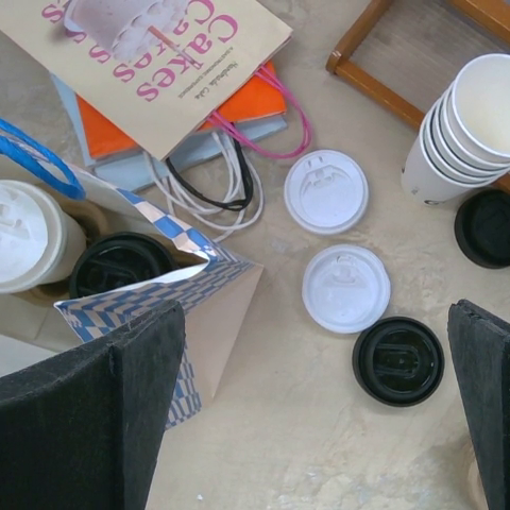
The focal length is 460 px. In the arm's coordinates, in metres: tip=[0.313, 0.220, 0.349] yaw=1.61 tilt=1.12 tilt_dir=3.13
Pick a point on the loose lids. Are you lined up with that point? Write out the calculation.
Loose lids: pixel (345, 289)
Going straight down, the gripper lands at: (287, 347)
Error right in the picture ≈ 0.060 m
Error up in the picture ≈ 0.060 m
Picture right, in the arm's axes = (cos(yaw), sin(yaw)) = (cos(1.61), sin(1.61)) = (-0.039, 0.999)
Picture up, in the arm's axes = (-sin(yaw), cos(yaw)) = (-0.999, -0.039)
Move = error right * picture right + error up * picture up = 0.060 * (-0.039, 0.999) + 0.060 * (-0.999, -0.039) = (-0.062, 0.058) m
Goal = tip + move = (0.313, 0.220) + (-0.062, 0.058) = (0.251, 0.278) m
Length of the move = sqrt((-0.062)^2 + 0.058^2) = 0.085 m
Lined up (within 0.02 m)? 0.085 >= 0.02, so no
